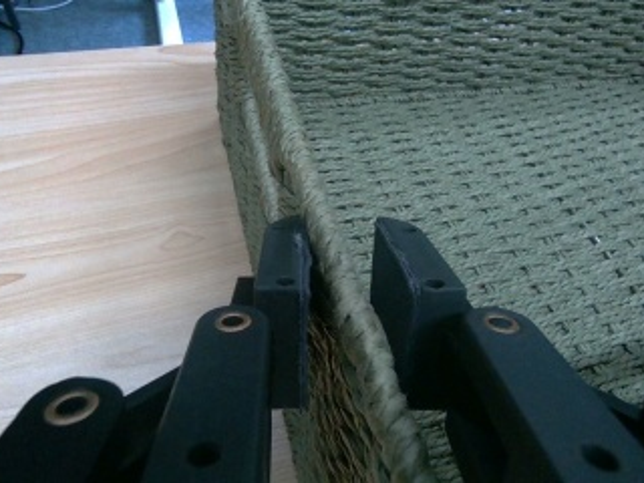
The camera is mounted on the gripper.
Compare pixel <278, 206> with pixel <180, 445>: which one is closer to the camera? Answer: Pixel <180, 445>.
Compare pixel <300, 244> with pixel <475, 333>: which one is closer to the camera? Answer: Pixel <475, 333>.
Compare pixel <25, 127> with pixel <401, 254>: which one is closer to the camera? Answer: Pixel <401, 254>.
